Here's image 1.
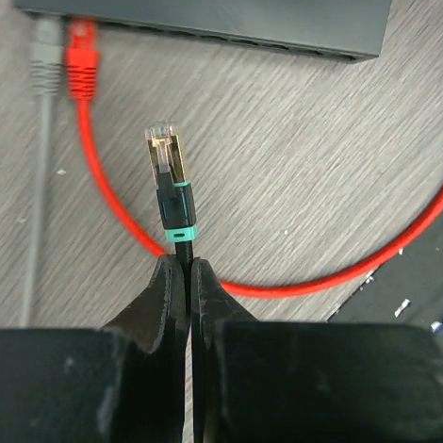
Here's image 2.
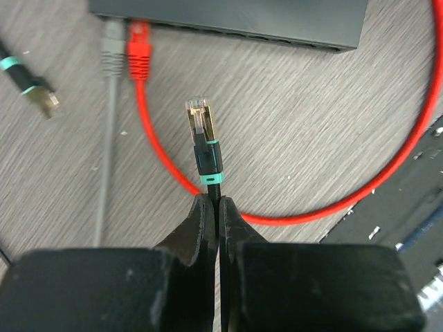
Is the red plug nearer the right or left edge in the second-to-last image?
Left
